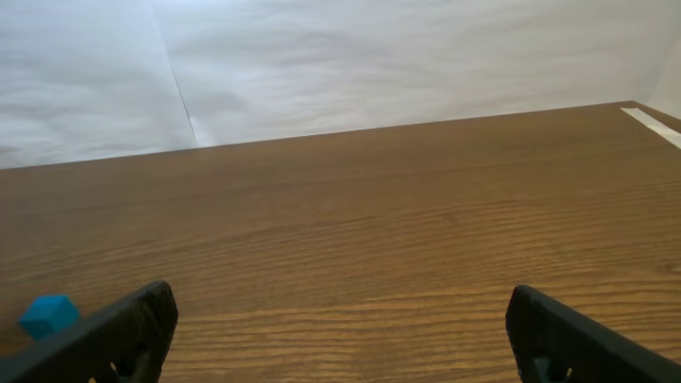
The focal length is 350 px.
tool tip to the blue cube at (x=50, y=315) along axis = 0.136 metres
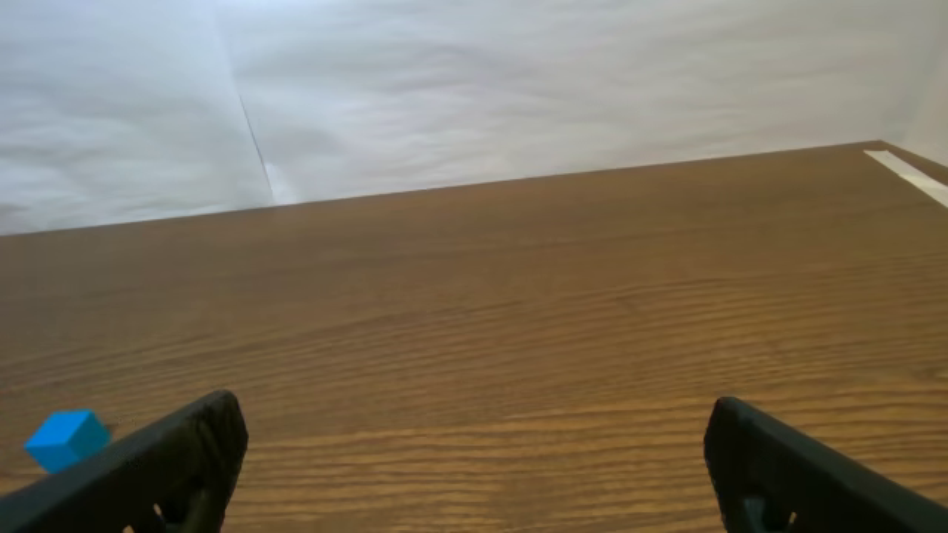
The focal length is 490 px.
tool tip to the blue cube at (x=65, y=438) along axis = 0.135 metres
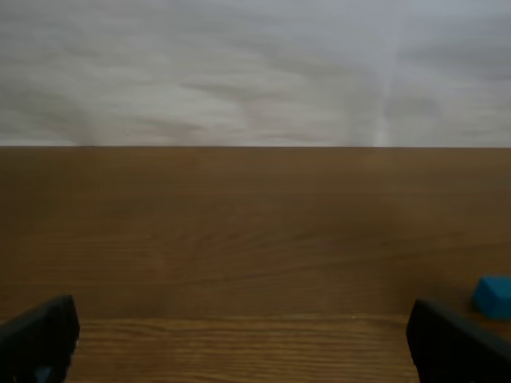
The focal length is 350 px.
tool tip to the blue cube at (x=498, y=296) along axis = 0.169 metres
